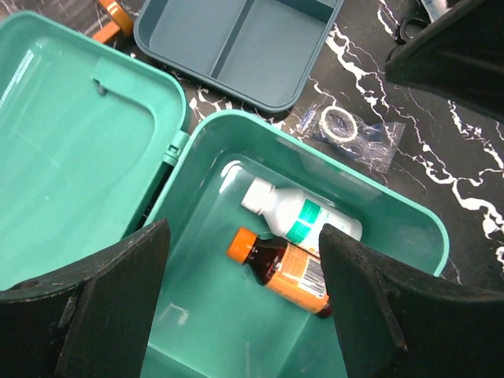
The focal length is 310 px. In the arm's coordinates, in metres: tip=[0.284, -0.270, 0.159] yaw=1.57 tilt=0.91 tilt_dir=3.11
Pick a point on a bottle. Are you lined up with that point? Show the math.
Bottle: pixel (284, 268)
Going straight down, the gripper lands at: (240, 216)
Error right in the image ~ 0.035 m
Error up in the image ~ -0.038 m
Image right, in the arm's axes = (cos(yaw), sin(yaw)) = (cos(1.57), sin(1.57)) = (0.001, 1.000)
Image up, in the arm's axes = (-sin(yaw), cos(yaw)) = (-1.000, 0.001)
Move = error right * image right + error up * image up = 0.035 * (0.001, 1.000) + (-0.038) * (-1.000, 0.001) = (0.038, 0.035) m
Target = tip + move = (0.284, -0.270) + (0.038, 0.035) = (0.322, -0.235) m
Distance to move = sqrt(0.038**2 + 0.035**2) = 0.052 m
Lined up (within 0.02 m)? 0.052 >= 0.02, so no
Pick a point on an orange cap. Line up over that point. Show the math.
Orange cap: pixel (239, 251)
Going straight down, the gripper lands at: (240, 216)
Error right in the image ~ -0.002 m
Error up in the image ~ -0.026 m
Image right, in the arm's axes = (cos(yaw), sin(yaw)) = (cos(1.57), sin(1.57)) = (0.001, 1.000)
Image up, in the arm's axes = (-sin(yaw), cos(yaw)) = (-1.000, 0.001)
Move = error right * image right + error up * image up = -0.002 * (0.001, 1.000) + (-0.026) * (-1.000, 0.001) = (0.026, -0.002) m
Target = tip + move = (0.284, -0.270) + (0.026, -0.002) = (0.310, -0.272) m
Distance to move = sqrt(0.026**2 + (-0.002)**2) = 0.026 m
Lined up to begin with (within 0.02 m)? 0.026 >= 0.02, so no
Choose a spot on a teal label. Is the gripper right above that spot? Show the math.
Teal label: pixel (298, 232)
Going straight down, the gripper lands at: (240, 216)
Error right in the image ~ 0.046 m
Error up in the image ~ -0.010 m
Image right, in the arm's axes = (cos(yaw), sin(yaw)) = (cos(1.57), sin(1.57)) = (0.001, 1.000)
Image up, in the arm's axes = (-sin(yaw), cos(yaw)) = (-1.000, 0.001)
Move = error right * image right + error up * image up = 0.046 * (0.001, 1.000) + (-0.010) * (-1.000, 0.001) = (0.010, 0.046) m
Target = tip + move = (0.284, -0.270) + (0.010, 0.046) = (0.294, -0.224) m
Distance to move = sqrt(0.010**2 + 0.046**2) = 0.047 m
Lined up (within 0.02 m)? 0.047 >= 0.02, so no
